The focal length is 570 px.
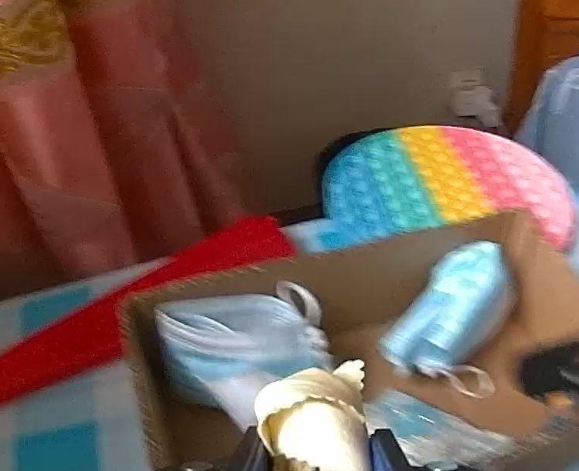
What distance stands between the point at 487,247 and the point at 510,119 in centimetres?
92.0

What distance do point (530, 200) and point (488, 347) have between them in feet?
0.52

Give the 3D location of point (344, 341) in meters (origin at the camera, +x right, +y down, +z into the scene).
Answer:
(0.032, 0.062, 0.331)

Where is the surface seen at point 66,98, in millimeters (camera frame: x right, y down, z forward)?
(-164, -104, 394)

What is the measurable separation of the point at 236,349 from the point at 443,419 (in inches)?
4.24

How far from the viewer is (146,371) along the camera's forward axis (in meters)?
0.26

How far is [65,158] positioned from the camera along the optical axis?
41.4cm

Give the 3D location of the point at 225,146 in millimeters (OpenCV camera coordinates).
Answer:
(-117, -164, 1045)

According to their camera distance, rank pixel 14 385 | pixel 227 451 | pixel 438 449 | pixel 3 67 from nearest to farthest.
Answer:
pixel 438 449 < pixel 227 451 < pixel 14 385 < pixel 3 67

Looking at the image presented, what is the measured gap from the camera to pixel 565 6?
88.8 centimetres

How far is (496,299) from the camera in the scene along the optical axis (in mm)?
295

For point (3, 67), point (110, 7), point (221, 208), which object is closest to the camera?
point (3, 67)

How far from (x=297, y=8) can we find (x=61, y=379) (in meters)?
0.85

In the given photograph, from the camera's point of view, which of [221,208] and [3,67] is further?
[221,208]

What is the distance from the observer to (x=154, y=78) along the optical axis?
0.53 m

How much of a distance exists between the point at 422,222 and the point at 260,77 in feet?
2.41

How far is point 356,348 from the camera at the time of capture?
0.33 m

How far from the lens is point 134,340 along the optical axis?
0.865 feet

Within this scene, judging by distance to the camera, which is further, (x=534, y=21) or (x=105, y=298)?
(x=534, y=21)

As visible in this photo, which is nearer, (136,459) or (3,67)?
(136,459)

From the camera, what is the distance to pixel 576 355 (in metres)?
0.14

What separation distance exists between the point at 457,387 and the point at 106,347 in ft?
0.69

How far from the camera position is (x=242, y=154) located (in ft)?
3.76
